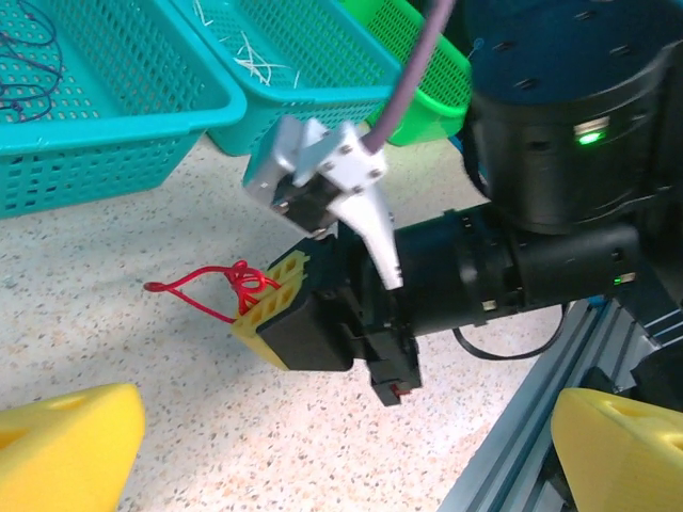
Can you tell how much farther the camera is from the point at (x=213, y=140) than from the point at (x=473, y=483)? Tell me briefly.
8.0 centimetres behind.
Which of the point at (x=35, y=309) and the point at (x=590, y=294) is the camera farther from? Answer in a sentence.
The point at (x=35, y=309), it's more distant.
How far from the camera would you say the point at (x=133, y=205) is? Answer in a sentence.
The point at (x=133, y=205) sits about 32.8 centimetres away.
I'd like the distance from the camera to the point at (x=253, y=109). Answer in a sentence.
Its depth is about 34.9 centimetres.
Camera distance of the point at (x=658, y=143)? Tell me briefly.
13.7 centimetres from the camera.
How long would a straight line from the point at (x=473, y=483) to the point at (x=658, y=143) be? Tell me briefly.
approx 29.3 centimetres
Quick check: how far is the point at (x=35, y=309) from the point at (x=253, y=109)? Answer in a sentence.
It comes to 21.6 centimetres.
